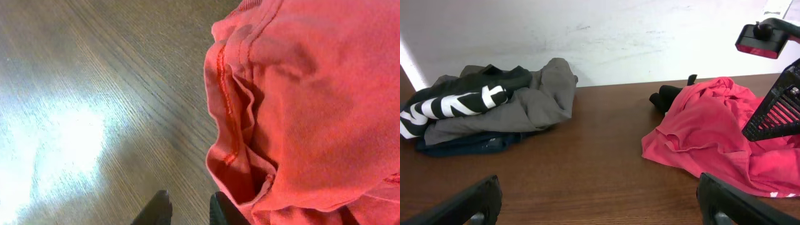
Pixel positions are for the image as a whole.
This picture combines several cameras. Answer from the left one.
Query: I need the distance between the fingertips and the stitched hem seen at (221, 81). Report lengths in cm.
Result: 8.2 cm
